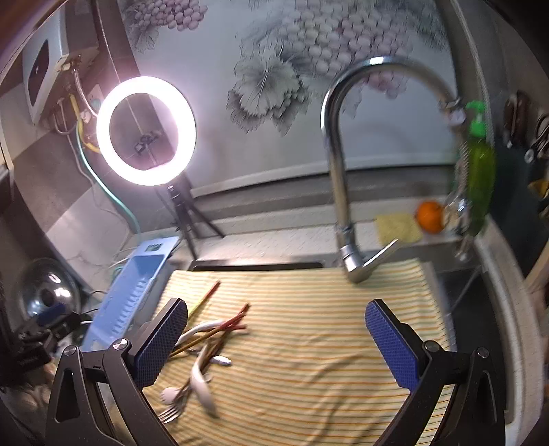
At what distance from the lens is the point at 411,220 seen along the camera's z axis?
392mm

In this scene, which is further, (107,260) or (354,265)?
(107,260)

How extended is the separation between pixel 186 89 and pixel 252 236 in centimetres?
42.3

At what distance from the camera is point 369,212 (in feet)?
1.476

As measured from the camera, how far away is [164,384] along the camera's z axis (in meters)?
0.262

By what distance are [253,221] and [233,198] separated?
88mm

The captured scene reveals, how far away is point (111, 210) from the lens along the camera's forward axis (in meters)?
0.631

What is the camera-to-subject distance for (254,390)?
23.3cm

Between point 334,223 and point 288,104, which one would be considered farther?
point 334,223

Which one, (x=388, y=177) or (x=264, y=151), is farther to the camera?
(x=264, y=151)

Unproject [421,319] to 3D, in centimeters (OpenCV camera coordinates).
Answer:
(20.2, 11.2, 22.9)

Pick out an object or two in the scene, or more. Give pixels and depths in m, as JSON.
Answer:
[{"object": "faucet", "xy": [339, 165], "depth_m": 0.254}, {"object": "utensils", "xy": [202, 357], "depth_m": 0.283}]

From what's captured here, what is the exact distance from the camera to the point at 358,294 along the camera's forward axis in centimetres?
29.9

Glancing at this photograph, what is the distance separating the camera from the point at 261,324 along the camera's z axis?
315 millimetres

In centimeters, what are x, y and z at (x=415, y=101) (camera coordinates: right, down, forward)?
(29.7, -29.4, 31.0)

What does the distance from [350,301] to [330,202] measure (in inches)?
9.73

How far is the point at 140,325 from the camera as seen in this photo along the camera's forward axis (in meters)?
0.359

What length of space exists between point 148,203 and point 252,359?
575mm
